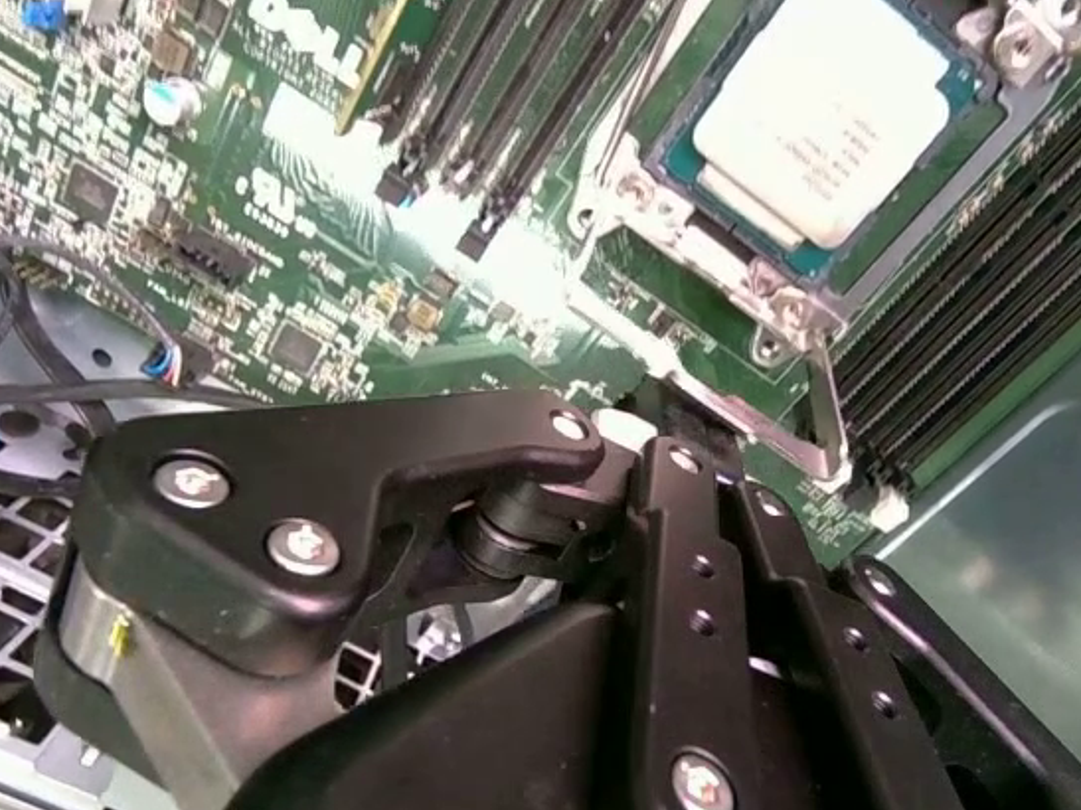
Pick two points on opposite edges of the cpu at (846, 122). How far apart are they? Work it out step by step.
Real size: about 4.3 cm
Opposite edges: (750, 48), (908, 170)
Size in pixels = sqrt((908 - 750)^2 + (170 - 48)^2) = 200 px
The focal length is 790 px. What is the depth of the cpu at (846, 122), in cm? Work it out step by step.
Depth = focal length * real size / size in pixels = 790 * 4.3 / 200 = 17.0 cm
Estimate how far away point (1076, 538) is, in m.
0.172
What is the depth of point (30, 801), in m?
0.186
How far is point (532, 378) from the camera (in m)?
0.210
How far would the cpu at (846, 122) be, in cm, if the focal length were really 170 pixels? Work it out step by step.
Depth = focal length * real size / size in pixels = 170 * 4.3 / 200 = 3.7 cm
